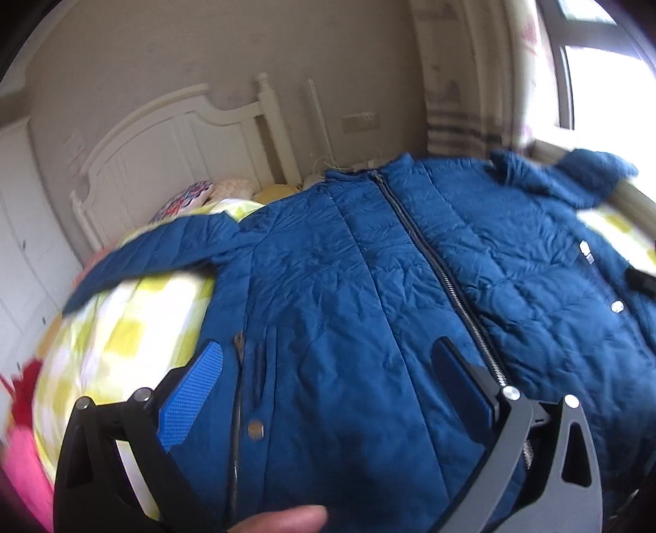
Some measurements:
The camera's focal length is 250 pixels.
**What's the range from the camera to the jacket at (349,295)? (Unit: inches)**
The jacket at (349,295) sits about 8.7 in away.

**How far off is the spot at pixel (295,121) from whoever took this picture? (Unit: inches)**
39.0 in from the camera.

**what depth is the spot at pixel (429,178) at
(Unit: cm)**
That's 40.4 cm.

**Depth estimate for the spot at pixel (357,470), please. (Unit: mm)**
Roughly 108 mm.

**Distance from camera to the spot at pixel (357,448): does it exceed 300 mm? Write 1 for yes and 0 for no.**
0

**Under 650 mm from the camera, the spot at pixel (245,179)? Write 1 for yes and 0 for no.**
0

